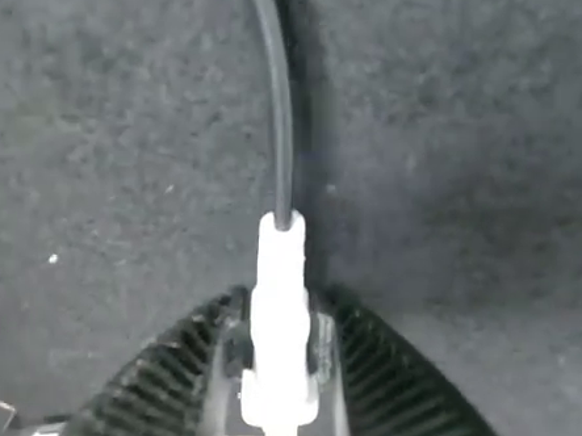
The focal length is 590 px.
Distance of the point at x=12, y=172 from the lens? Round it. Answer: Around 11 centimeters.
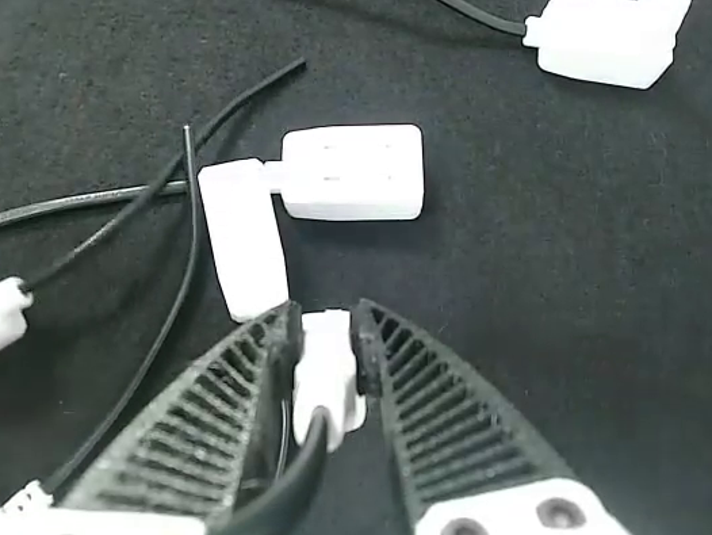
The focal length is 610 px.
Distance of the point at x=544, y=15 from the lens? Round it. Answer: Around 24 centimeters.
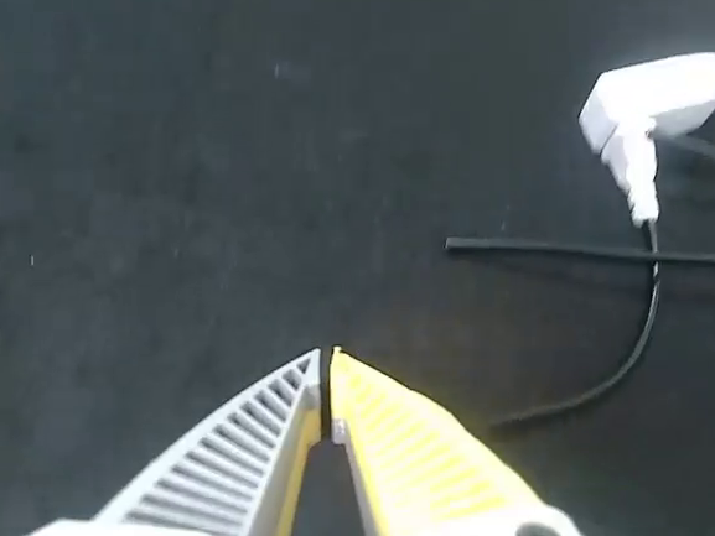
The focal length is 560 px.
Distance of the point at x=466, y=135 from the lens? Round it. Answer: Around 23 centimeters.
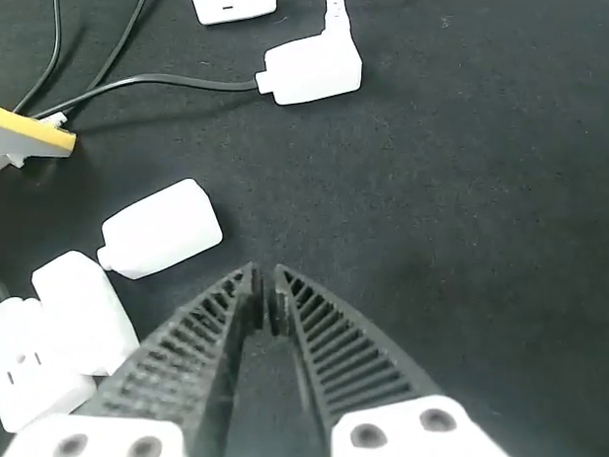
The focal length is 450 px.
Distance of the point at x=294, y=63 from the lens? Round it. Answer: Around 24 centimeters.
